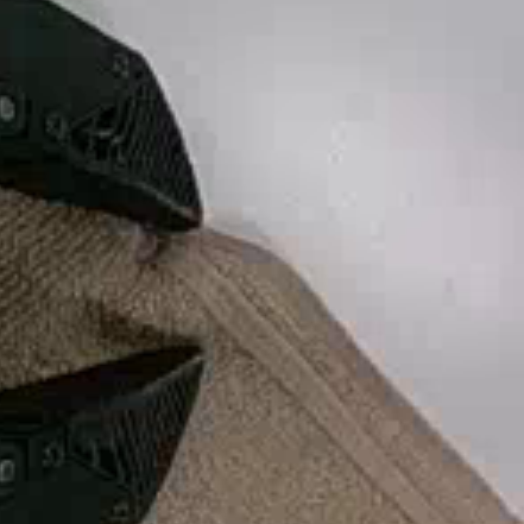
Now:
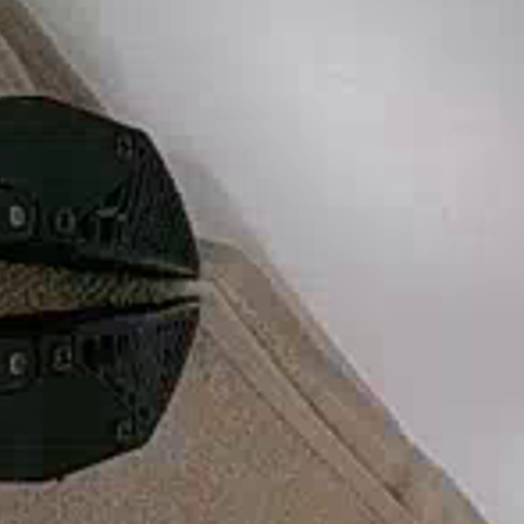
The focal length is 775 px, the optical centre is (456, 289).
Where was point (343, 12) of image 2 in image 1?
[376, 50]
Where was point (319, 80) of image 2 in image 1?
[357, 126]
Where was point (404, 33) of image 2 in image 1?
[443, 69]
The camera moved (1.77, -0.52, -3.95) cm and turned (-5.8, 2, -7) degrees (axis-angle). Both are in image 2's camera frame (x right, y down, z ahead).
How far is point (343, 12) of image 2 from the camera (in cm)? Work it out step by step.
Match in image 1: (376, 50)
Lens distortion: small
With the camera's turn undone = (376, 50) rotated by (5.8, -2, 7) degrees = (381, -50)
Parallax in y = -50 - 12 = -62 px
Pixels from centre = -50 - 289 = -339 px
Depth = (focal length × move down - pixels from centre × move ahead) / parallax = (775 × (-0.52) - (-339) × (-3.95)) / (-62) = (-403 - 1339.05) / (-62) = -1742.05 / (-62) = 28.1 cm
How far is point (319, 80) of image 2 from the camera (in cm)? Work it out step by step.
Match in image 1: (357, 126)
Lens distortion: small
With the camera's turn undone = (357, 126) rotated by (5.8, -2, 7) degrees = (352, 28)
Parallax in y = 28 - 80 = -52 px
Pixels from centre = 28 - 289 = -261 px
Depth = (focal length × move down - pixels from centre × move ahead) / parallax = (775 × (-0.52) - (-261) × (-3.95)) / (-52) = (-403 - 1030.95) / (-52) = -1433.95 / (-52) = 27.6 cm
